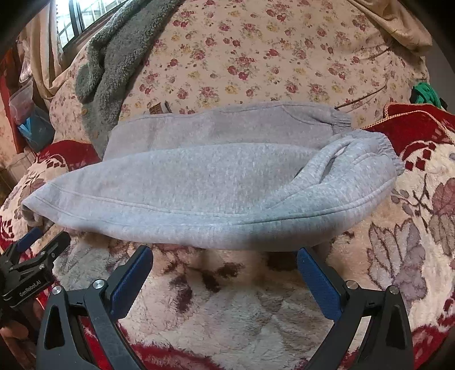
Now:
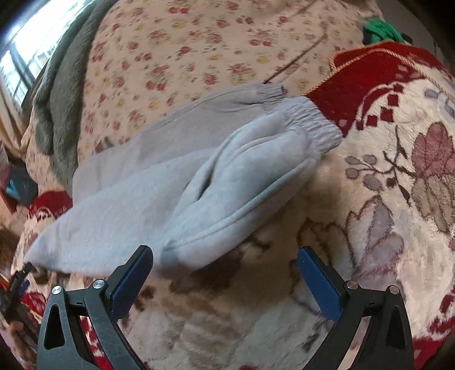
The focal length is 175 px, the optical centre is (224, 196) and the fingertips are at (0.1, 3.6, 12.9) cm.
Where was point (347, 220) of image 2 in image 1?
[395, 229]
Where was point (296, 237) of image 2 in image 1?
[368, 234]
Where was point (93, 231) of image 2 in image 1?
[142, 191]
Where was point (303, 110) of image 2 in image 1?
[384, 143]
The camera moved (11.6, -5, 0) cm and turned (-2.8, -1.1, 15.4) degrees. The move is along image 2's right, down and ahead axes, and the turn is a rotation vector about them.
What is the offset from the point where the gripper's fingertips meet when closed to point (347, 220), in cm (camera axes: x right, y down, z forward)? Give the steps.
Same point in image 1: (395, 229)
Lens distortion: too large to triangulate
Depth by eye ≈ 14.5 cm
Right of the camera ≈ 12.6 cm
Down from the camera ≈ 2.4 cm
Offset = (right, down, depth) - fingertips = (12.6, 2.4, 14.5) - (0.1, 3.6, 12.9) = (12.5, -1.2, 1.6) cm
Between the fingers? no
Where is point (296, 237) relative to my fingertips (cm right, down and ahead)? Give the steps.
Same point in image 1: (368, 234)
Lens distortion: too large to triangulate
Depth by eye ≈ 15.4 cm
Right of the camera ≈ 6.9 cm
Down from the camera ≈ 3.9 cm
Offset = (right, down, depth) - fingertips = (6.9, 3.9, 15.4) - (0.1, 3.6, 12.9) = (6.8, 0.3, 2.5) cm
Between the fingers? no
